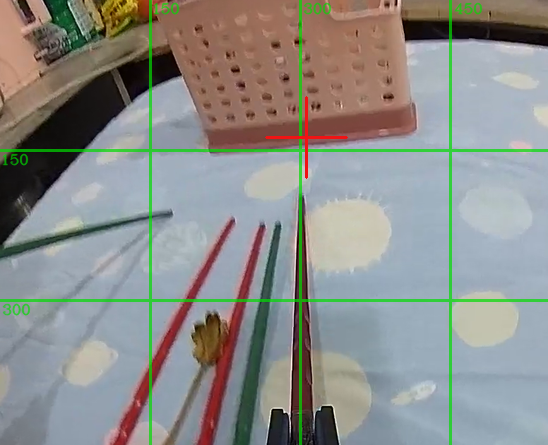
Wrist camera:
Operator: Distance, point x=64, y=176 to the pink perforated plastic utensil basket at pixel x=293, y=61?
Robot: 30.9 centimetres
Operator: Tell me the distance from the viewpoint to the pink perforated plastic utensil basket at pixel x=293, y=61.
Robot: 31.7 centimetres
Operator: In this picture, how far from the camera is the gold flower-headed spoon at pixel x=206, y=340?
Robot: 22.6 centimetres
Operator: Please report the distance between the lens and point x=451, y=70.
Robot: 42.2 centimetres
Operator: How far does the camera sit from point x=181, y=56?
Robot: 34.2 centimetres
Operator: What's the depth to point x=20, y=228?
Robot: 41.6 centimetres
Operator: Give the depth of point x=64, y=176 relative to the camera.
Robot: 47.6 centimetres
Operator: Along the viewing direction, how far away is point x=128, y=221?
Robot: 34.8 centimetres
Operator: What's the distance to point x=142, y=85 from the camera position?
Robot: 83.4 centimetres
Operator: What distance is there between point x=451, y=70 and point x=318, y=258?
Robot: 29.7 centimetres
